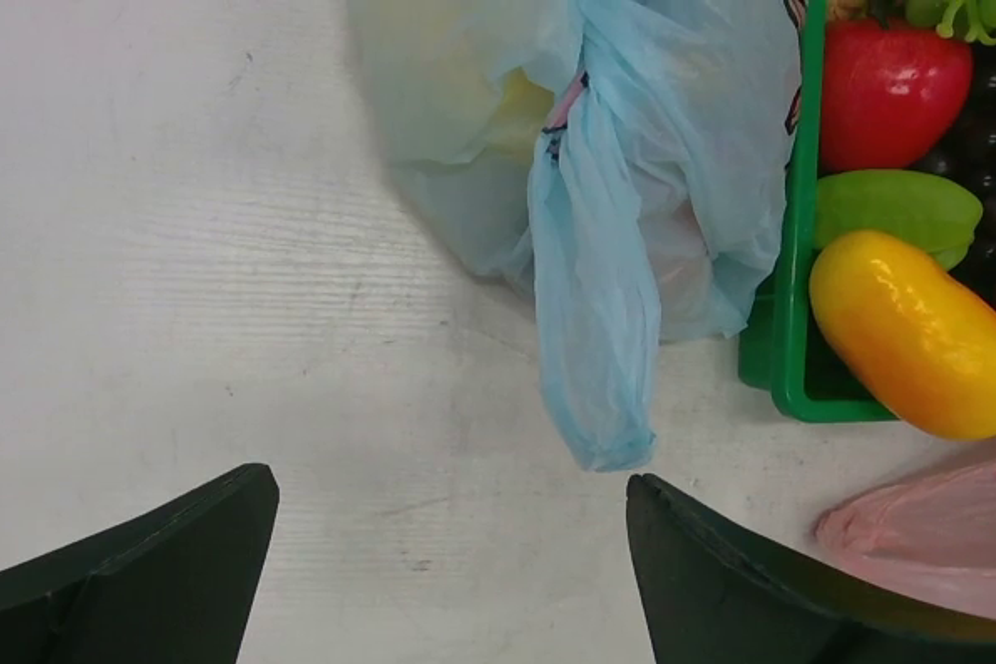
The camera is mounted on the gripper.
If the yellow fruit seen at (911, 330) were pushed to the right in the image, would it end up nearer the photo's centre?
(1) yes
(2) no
(2) no
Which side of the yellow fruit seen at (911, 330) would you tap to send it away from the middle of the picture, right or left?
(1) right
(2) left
(2) left
